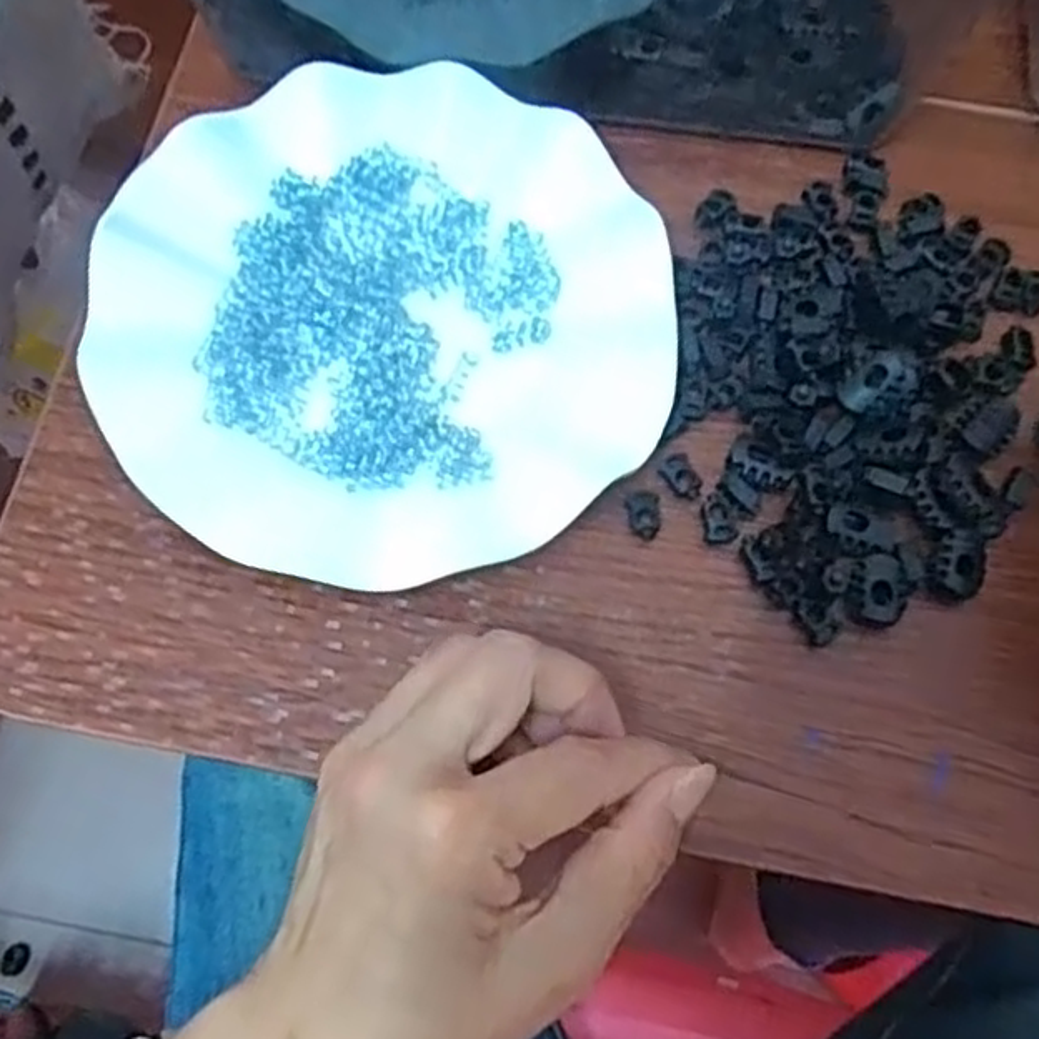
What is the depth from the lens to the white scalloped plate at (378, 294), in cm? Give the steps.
Edges: (76, 348), (679, 348)
True span across the line of sight: about 19.7 cm
Span in the image = 679 - 76 = 603 px
Focal length: about 1020 px
Depth = focal length * true span / span in the image = 1020 * 19.7 / 603 = 33.3 cm
